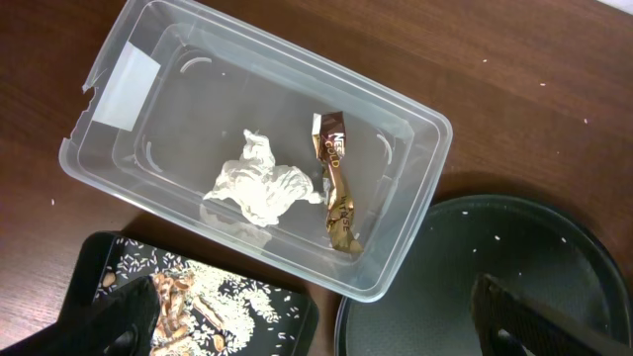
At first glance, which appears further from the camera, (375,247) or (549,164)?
(549,164)

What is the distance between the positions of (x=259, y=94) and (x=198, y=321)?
282 mm

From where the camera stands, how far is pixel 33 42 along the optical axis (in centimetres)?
38.0

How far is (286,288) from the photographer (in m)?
0.391

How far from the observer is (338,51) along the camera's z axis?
393mm

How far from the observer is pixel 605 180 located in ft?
1.325

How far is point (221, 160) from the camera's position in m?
0.383

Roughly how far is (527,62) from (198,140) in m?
0.418

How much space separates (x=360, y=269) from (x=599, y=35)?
1.381ft

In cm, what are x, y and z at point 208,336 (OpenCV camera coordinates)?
(-13.1, 19.0, 38.3)

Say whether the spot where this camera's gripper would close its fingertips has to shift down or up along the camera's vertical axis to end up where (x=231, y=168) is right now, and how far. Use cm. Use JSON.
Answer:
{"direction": "up", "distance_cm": 4.5}

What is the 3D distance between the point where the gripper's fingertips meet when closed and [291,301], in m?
0.317

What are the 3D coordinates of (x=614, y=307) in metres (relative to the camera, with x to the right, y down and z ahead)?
(0.365, 0.158, 0.392)

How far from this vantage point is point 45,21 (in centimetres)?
38.0

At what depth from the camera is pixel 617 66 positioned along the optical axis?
0.403m

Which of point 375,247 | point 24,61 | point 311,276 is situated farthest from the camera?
point 24,61

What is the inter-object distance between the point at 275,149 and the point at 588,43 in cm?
41.6

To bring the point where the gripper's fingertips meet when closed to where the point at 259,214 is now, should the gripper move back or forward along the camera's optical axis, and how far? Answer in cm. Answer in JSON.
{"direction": "forward", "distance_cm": 25.9}

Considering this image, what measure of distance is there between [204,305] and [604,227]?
0.509 meters

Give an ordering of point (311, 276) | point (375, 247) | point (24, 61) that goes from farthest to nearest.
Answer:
point (24, 61) > point (375, 247) > point (311, 276)

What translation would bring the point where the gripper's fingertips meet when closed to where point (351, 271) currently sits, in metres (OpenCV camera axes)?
(0.038, 0.066, 0.252)

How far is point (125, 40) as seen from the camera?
296mm

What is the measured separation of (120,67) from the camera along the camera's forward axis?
303mm

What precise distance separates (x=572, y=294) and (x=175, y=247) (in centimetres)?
49.4

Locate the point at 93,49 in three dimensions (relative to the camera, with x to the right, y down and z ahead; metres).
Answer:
(-0.269, -0.155, 0.382)

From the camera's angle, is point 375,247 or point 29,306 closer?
point 375,247

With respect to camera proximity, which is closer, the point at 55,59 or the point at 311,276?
the point at 311,276
